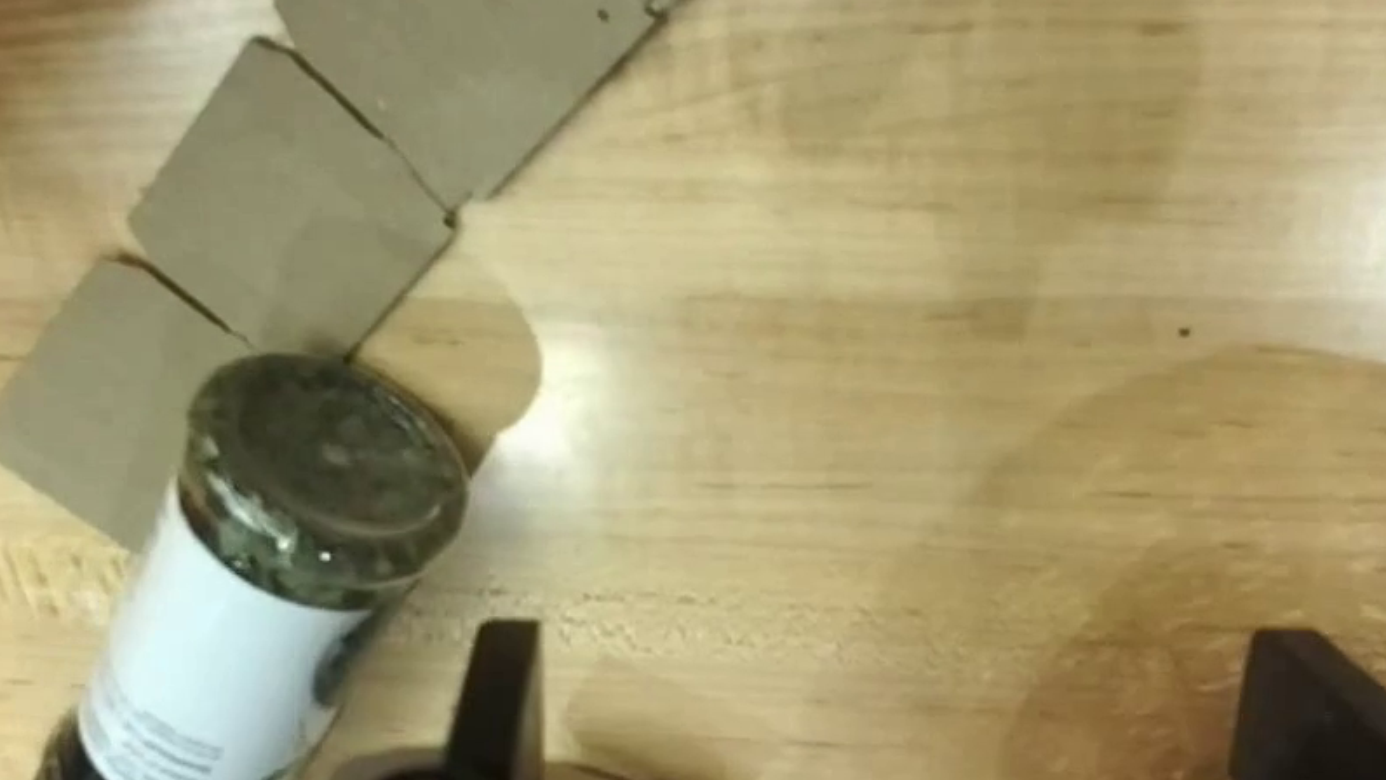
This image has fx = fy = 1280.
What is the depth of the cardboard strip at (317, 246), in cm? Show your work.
True size ≈ 4.4 cm
Endpoints: (190, 128), (387, 310)
Size in the image = sqrt((387 - 190)^2 + (310 - 128)^2) = 268 px
Depth = focal length * true size / size in the image = 1280 * 4.4 / 268 = 21.0 cm
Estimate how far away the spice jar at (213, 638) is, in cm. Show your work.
True size ≈ 4.0 cm
Endpoints: (122, 600), (340, 692)
Size in the image = sqrt((340 - 122)^2 + (692 - 600)^2) = 237 px
Depth = focal length * true size / size in the image = 1280 * 4.0 / 237 = 21.6 cm
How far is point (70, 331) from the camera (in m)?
0.240
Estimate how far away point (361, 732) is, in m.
0.291
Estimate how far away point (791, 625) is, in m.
0.251
